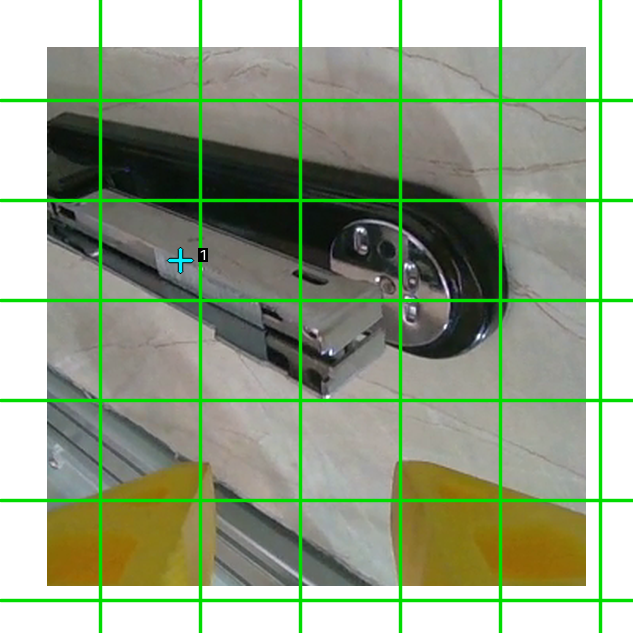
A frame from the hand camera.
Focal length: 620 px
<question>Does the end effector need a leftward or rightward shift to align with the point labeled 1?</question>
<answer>left</answer>
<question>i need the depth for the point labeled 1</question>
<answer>13.0 centimeters</answer>
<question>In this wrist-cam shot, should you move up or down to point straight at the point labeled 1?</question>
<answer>up</answer>
